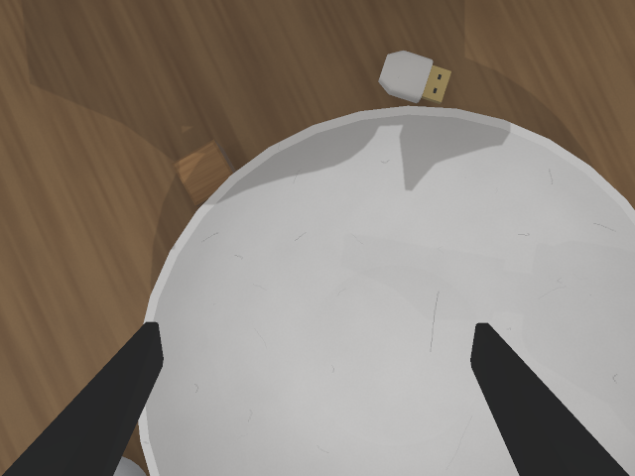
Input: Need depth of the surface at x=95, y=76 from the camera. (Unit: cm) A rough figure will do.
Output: 21 cm
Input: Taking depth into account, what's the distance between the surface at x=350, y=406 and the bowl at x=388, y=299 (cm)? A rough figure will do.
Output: 5 cm
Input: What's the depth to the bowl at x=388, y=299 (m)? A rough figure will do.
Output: 0.20 m
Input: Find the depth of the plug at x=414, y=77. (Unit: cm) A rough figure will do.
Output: 20 cm
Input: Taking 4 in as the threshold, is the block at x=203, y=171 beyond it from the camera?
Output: yes
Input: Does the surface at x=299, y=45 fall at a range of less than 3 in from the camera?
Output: no
